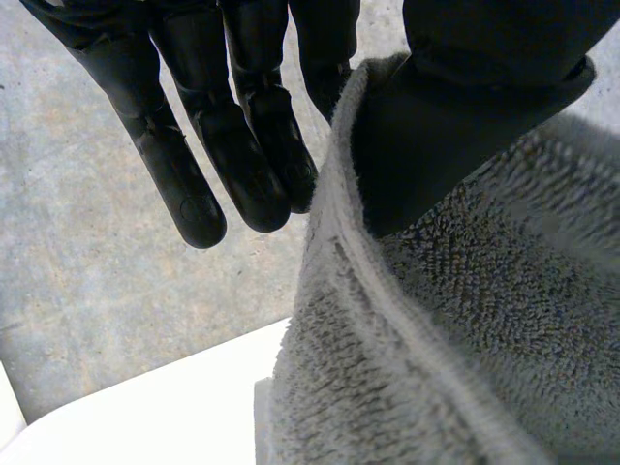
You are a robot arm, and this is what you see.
Q: What's the distance from my viewpoint to the spot at pixel (139,377) (cm)?
A: 58.5 cm
Q: Estimate the distance between the camera and the spot at pixel (174,295). Measure in cm.
A: 60.3 cm
Q: What's the depth of the spot at pixel (134,421) in this frame (cm)?
A: 46.8 cm
Q: Depth reading at the spot at pixel (111,188) (cm)?
A: 57.8 cm
Q: Can you tell how far the spot at pixel (261,326) is from the camera (cm)?
A: 63.5 cm
Q: Along the viewing direction, how far away is the spot at pixel (290,84) (cm)?
A: 64.3 cm
Q: What depth would a depth sensor at the camera report for the spot at pixel (65,240) (cm)?
A: 56.4 cm
